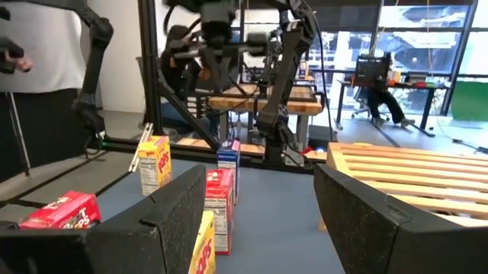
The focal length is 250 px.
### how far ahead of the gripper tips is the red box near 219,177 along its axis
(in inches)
9.6 inches

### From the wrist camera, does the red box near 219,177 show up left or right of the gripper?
Left

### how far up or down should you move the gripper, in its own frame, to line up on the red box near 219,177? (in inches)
Down by 5.7 inches

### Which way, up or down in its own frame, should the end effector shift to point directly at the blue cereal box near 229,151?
Down

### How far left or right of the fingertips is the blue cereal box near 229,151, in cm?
Left by 3.7 centimeters

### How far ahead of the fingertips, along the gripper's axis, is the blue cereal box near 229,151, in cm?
35.1 centimeters

